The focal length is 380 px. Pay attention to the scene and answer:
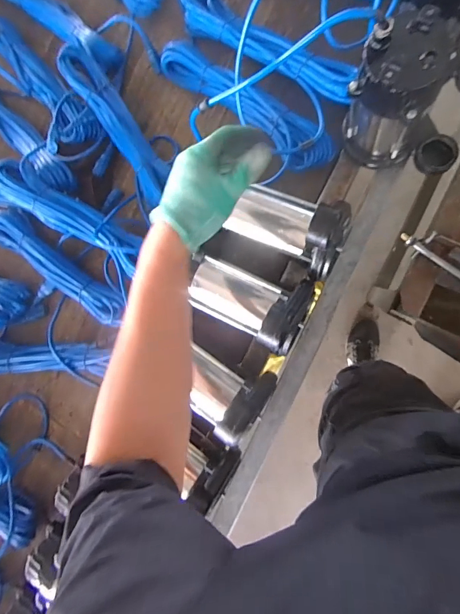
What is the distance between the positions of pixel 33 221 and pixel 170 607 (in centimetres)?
66.8

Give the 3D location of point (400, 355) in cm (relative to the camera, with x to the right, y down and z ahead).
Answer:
(57.3, 14.6, 127.5)

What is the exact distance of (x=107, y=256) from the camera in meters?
0.683

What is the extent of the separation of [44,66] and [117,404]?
2.254 feet

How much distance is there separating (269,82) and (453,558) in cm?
65.4

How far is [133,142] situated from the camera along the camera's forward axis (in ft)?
2.006

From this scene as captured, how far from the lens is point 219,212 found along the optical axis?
36.7 centimetres

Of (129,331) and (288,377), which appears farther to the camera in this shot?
(288,377)

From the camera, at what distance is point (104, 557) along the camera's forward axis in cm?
28.7

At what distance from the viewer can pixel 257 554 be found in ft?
0.956

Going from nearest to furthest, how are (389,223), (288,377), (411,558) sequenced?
(411,558) → (288,377) → (389,223)

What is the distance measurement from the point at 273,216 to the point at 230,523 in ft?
1.648

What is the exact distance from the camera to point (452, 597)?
21.7 centimetres

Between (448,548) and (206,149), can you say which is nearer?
(448,548)

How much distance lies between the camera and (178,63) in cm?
60.9

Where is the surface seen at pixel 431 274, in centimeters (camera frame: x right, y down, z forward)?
(30.6, -5.5, 55.6)

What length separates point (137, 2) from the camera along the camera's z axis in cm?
61.4

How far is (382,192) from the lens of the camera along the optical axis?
0.569 metres

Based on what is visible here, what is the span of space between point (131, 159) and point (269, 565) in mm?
586

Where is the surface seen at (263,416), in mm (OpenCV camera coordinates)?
(57, 171, 653)

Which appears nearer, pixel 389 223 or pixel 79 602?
pixel 79 602

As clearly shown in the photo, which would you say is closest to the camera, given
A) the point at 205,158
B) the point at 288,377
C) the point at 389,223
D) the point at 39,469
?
the point at 205,158

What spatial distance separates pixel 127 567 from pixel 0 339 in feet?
2.032
